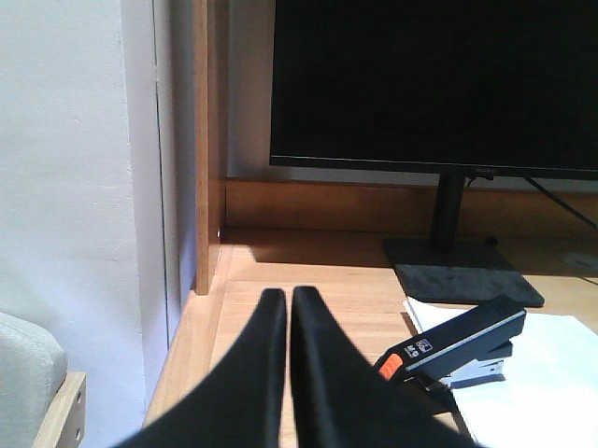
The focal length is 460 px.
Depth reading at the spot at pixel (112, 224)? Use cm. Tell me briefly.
51.2 cm from the camera.
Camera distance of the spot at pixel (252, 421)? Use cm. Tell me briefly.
Roughly 6.3 cm from the viewpoint.
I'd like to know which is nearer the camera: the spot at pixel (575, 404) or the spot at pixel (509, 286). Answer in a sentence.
That's the spot at pixel (575, 404).
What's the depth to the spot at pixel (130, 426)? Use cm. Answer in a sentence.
I'd estimate 60.7 cm.
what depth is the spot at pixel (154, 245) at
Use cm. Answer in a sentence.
I'd estimate 58.4 cm.
